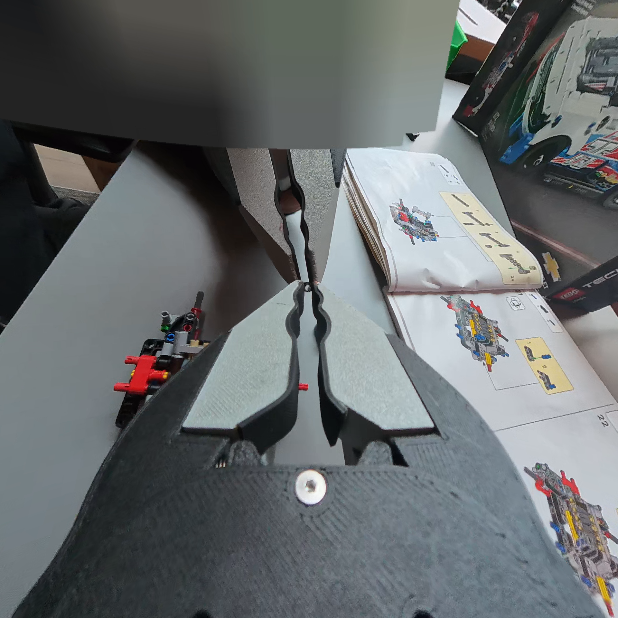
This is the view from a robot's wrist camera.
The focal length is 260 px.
**i need the depth for point (508,172)
(Unit: millimetres) Number only.**
393

**Distance between point (159,412) and point (282,248) please
(Unit: millimetres) Number only.**
107

**How far does point (159,412) lie from the point of view of this shot (millimetres)? Number only.**
67

